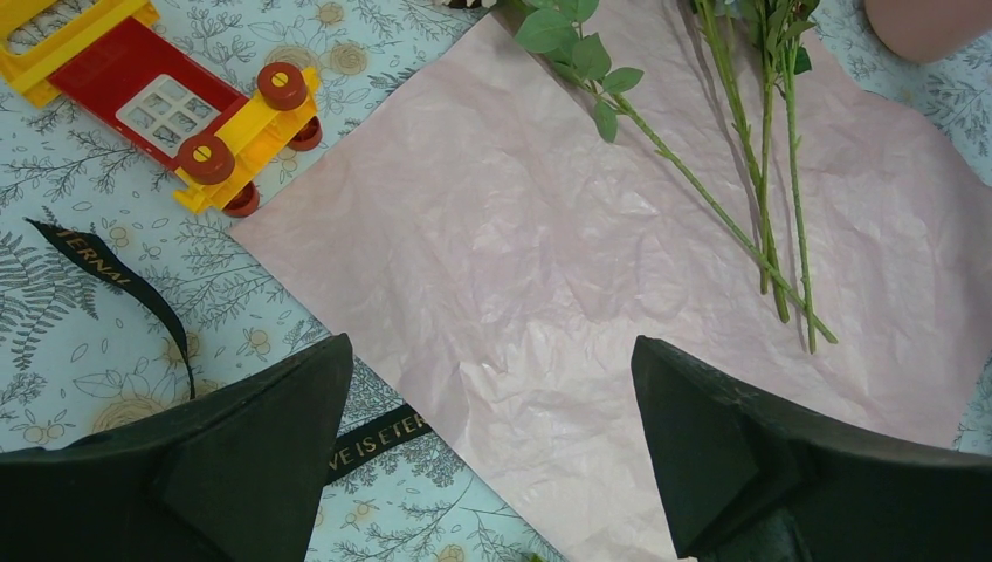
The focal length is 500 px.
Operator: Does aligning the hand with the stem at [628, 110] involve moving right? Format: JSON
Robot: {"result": true}
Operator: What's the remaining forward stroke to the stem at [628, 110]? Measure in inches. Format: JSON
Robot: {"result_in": 11.2}
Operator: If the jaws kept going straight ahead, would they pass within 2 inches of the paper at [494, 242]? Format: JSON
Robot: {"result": false}
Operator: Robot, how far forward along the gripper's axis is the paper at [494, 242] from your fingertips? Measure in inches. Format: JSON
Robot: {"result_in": 7.3}
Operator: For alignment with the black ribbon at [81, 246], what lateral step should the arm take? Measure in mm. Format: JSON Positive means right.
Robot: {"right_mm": -251}
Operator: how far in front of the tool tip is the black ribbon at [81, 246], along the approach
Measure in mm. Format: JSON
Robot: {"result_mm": 131}
